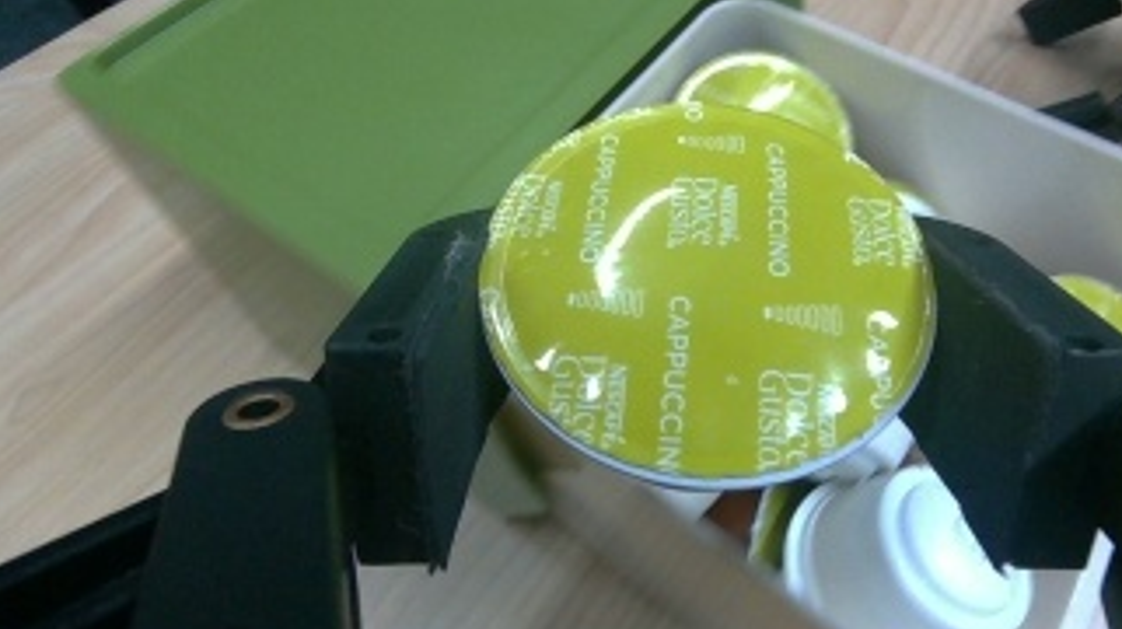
> What's the minimum gripper opening that fits around the yellow lid at <711, 291>? Roughly is fine. Reply in plain English.
5 cm, roughly.
> How far from the camera would you say the yellow lid at <711, 291> is? Roughly is fine. Reply in plain English.
9 cm or so.
